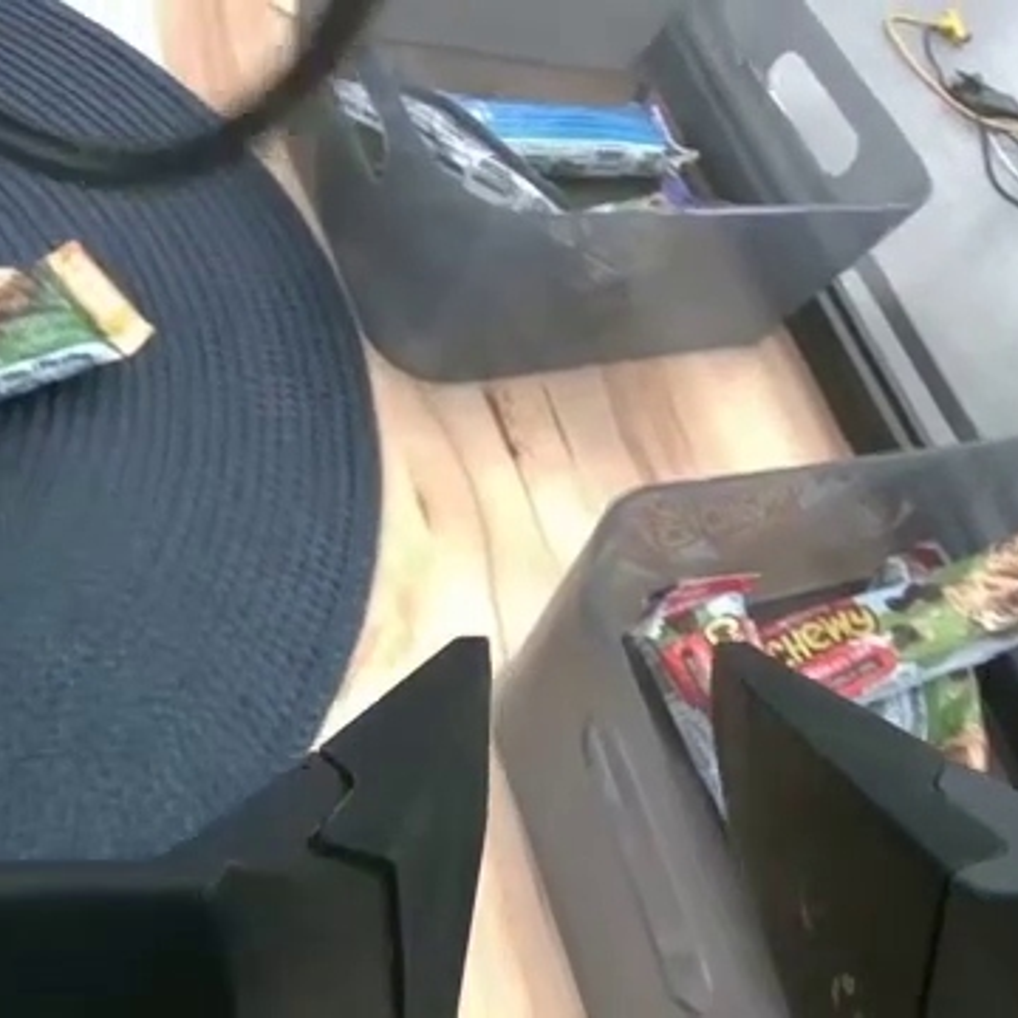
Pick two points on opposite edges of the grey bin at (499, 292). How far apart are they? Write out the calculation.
Real size ≈ 21.1 cm
Edges: (309, 190), (928, 190)
Apparent size = 928 - 309 = 619 px
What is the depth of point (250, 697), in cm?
21.9
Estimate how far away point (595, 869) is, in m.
0.21
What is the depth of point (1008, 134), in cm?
260.5
